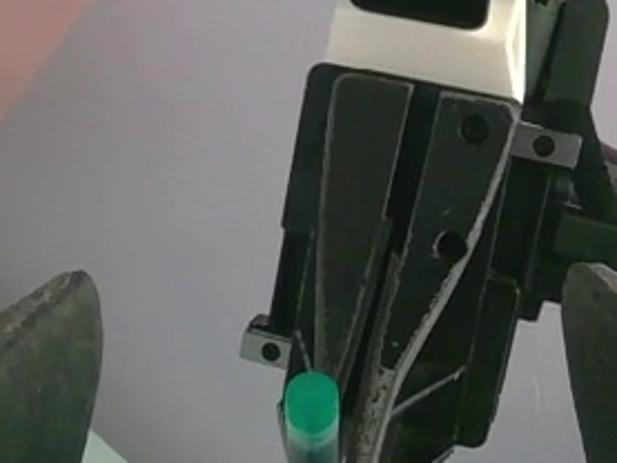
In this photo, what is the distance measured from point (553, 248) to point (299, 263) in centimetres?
9.9

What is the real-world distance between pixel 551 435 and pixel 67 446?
64.8 cm

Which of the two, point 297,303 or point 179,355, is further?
point 179,355

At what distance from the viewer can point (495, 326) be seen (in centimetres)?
27.2

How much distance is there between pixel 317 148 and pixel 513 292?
0.069 meters

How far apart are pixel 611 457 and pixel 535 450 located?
641 mm

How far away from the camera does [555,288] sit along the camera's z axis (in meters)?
0.333

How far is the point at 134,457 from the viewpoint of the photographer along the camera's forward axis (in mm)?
819

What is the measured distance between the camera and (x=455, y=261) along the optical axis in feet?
0.805

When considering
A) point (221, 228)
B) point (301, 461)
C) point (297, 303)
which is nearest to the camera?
point (301, 461)

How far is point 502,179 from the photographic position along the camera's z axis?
0.259 meters

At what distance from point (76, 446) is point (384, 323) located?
0.362 feet

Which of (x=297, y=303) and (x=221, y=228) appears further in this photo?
(x=221, y=228)

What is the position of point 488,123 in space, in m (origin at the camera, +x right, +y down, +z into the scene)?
(0.048, -0.029, 0.252)

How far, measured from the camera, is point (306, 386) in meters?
0.170

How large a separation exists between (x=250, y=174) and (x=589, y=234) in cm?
46.9

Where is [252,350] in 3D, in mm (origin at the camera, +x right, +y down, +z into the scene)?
(-17, 36, 296)

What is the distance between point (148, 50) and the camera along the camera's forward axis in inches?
31.09

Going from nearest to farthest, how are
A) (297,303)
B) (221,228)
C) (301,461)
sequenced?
(301,461)
(297,303)
(221,228)

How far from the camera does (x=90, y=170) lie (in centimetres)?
81.1

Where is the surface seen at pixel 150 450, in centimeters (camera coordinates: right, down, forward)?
(-13.1, 18.1, 81.3)

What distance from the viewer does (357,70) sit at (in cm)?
26.2
